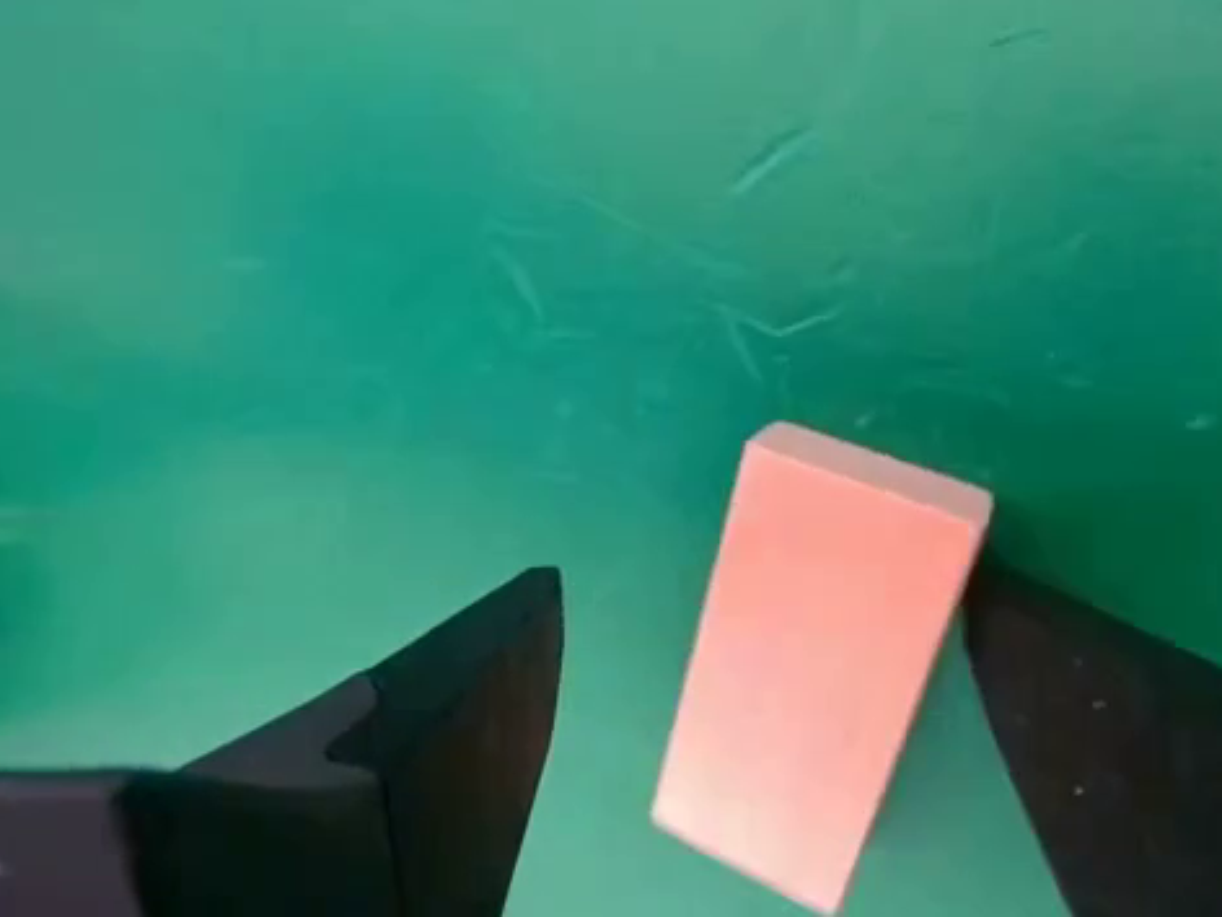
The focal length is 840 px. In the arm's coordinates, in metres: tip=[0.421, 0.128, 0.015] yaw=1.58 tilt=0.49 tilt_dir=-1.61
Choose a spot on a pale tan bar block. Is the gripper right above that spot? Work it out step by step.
Pale tan bar block: pixel (822, 661)
Where the gripper would land: (774, 584)
Offset right in the image ≈ 0.007 m
Offset up in the image ≈ -0.010 m
Image right, in the arm's axes = (cos(yaw), sin(yaw)) = (cos(1.58), sin(1.58)) = (-0.009, 1.000)
Image up, in the arm's axes = (-sin(yaw), cos(yaw)) = (-1.000, -0.009)
Move = offset right · image right + offset up · image up = 0.007 · (-0.009, 1.000) + (-0.010) · (-1.000, -0.009) = (0.010, 0.007) m
Target = tip + move = (0.421, 0.128) + (0.010, 0.007) = (0.431, 0.135) m
Length of the move = √(0.010² + 0.007²) = 0.012 m
Lined up (within 0.02 m)? 0.012 < 0.02, so yes
